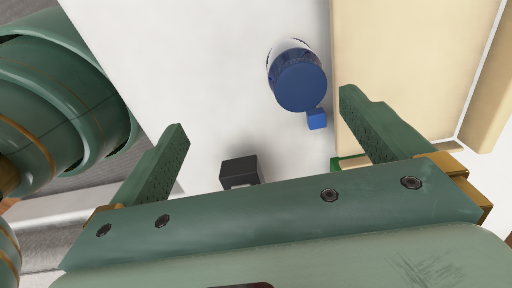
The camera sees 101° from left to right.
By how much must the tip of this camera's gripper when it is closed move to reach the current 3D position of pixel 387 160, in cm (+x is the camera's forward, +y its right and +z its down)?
(-6.3, 5.3, 2.6)

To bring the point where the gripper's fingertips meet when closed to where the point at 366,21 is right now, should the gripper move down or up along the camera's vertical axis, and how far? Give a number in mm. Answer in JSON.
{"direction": "up", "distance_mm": 82}

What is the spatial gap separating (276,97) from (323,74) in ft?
0.14

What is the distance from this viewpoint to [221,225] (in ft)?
0.19

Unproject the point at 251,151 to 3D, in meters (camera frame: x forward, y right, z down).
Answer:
(0.318, -0.007, 0.011)

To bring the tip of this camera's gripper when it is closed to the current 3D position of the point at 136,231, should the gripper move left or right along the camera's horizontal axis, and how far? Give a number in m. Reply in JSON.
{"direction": "left", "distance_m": 0.038}

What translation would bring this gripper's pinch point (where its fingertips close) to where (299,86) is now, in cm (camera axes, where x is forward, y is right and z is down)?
(2.4, 3.4, -2.9)

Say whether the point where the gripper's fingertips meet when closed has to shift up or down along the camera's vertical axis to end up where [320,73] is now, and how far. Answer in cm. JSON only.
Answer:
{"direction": "up", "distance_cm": 3.7}

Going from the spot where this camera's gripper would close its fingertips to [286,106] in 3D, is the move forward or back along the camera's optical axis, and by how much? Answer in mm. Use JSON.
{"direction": "forward", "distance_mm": 35}

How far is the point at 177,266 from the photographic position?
52 millimetres

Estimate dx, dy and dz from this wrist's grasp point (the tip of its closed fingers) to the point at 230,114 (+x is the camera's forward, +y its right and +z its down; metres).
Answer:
(0.130, -0.035, -0.020)

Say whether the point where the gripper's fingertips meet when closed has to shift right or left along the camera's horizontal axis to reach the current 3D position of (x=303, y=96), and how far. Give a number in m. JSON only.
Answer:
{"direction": "right", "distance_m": 0.039}

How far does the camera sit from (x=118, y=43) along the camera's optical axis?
231 mm

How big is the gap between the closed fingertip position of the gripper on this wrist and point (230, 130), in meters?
0.15

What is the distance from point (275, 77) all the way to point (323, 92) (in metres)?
0.04

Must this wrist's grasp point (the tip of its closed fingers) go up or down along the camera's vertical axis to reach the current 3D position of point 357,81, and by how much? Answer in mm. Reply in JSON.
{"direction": "up", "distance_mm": 41}

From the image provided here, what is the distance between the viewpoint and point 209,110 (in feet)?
0.91

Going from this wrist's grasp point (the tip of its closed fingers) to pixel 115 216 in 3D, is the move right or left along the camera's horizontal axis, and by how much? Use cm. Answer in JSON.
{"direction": "left", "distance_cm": 4.9}

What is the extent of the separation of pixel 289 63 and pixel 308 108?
42 millimetres

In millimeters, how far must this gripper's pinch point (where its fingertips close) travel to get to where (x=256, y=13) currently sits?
128
